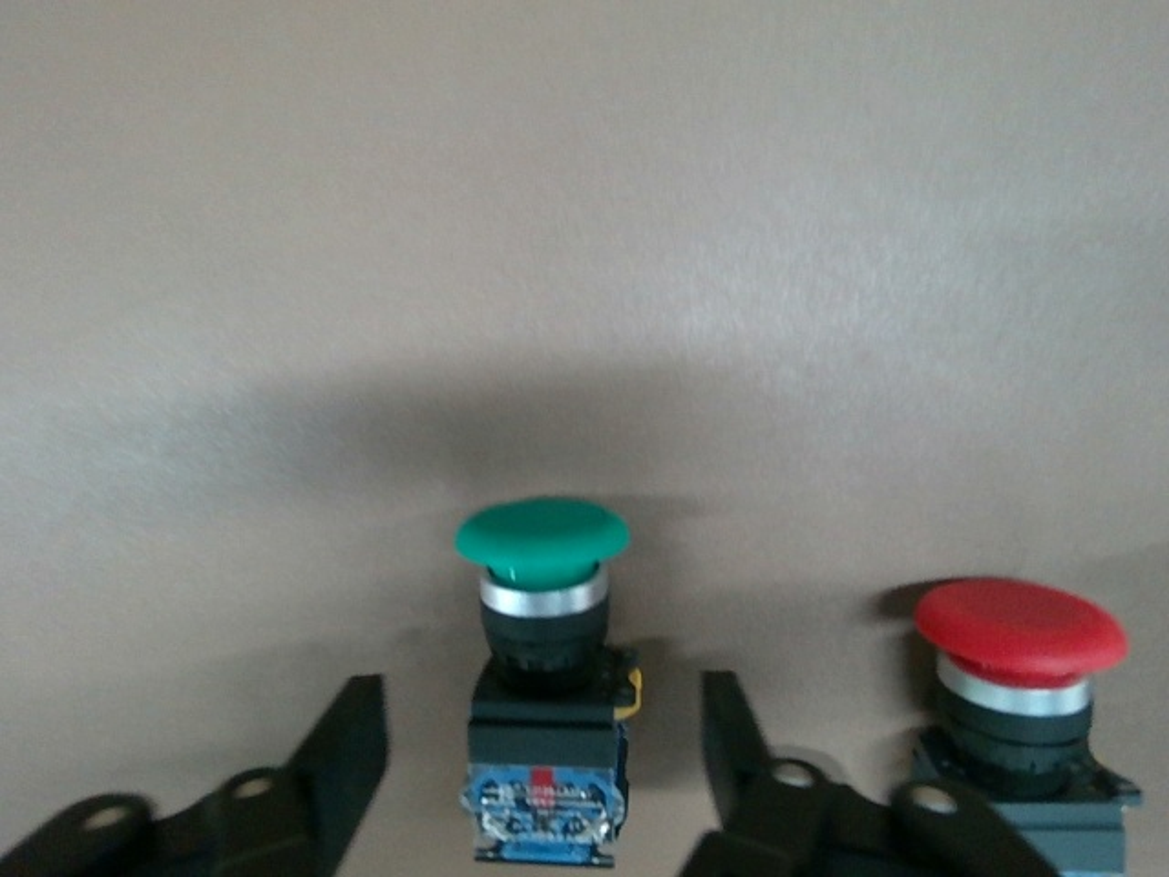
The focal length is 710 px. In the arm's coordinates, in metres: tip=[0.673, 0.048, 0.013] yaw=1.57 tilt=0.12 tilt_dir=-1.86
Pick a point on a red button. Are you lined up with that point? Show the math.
Red button: at (1018, 676)
Where the gripper would land: (542, 698)
Error right in the image ≈ 0.100 m
Error up in the image ≈ 0.012 m
Image right, in the arm's axes = (cos(yaw), sin(yaw)) = (cos(1.57), sin(1.57)) = (0.001, 1.000)
Image up, in the arm's axes = (-sin(yaw), cos(yaw)) = (-1.000, 0.001)
Move = error right × image right + error up × image up = 0.100 × (0.001, 1.000) + 0.012 × (-1.000, 0.001) = (-0.012, 0.100) m
Target = tip + move = (0.673, 0.048) + (-0.012, 0.100) = (0.661, 0.148) m
Length of the move = √((-0.012)² + 0.100²) = 0.101 m
Lined up (within 0.02 m)? 0.101 ≥ 0.02, so no
